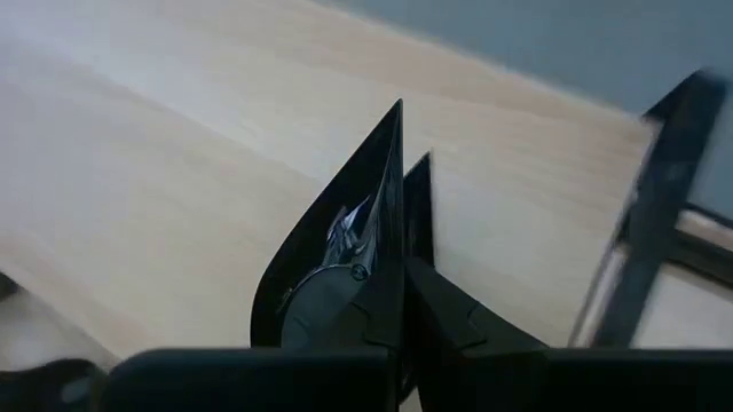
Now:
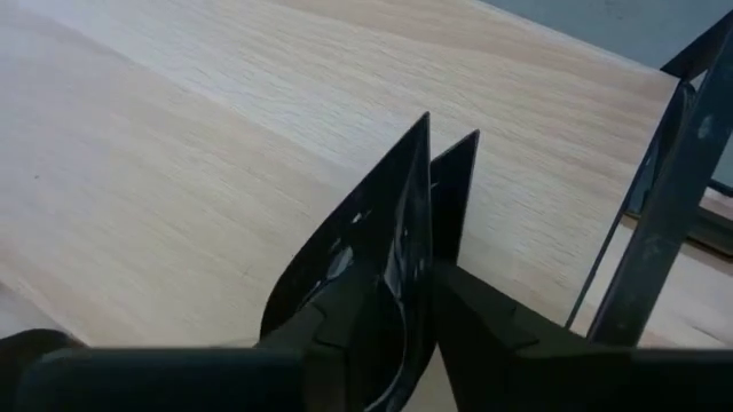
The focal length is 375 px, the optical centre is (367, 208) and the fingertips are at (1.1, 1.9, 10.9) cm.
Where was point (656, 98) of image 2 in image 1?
[636, 141]
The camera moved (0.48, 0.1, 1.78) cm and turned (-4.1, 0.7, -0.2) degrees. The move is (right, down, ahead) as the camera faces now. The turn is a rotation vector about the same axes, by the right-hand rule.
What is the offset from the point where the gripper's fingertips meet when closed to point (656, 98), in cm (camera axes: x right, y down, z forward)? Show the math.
In image 1: (636, 141)
Lens distortion: small
Without the rotation = (636, 141) rotated by (4.1, -0.7, 0.2) degrees = (633, 115)
Disparity in x = 633 - 656 = -23 px
Pixels from centre = 633 - 367 = 266 px
Depth = (focal length · move right - pixels from centre · move ahead) / disparity = (375 · 0.48 - 266 · 1.78) / (-23) = (180 - 473.48) / (-23) = -293.48 / (-23) = 12.8 cm
Right of the camera = (x - centre x) · depth / focal length = (656 - 367) · 12.8 / 375 = 9.9 cm
Down from the camera = (y - centre y) · depth / focal length = (98 - 208) · 12.8 / 375 = -3.8 cm
Offset = (right, down, depth) - fingertips = (9.9, -3.8, 12.8) - (1.1, 1.9, 10.9) = (8.8, -5.7, 1.9) cm
Would the fingertips close on that exact spot? no
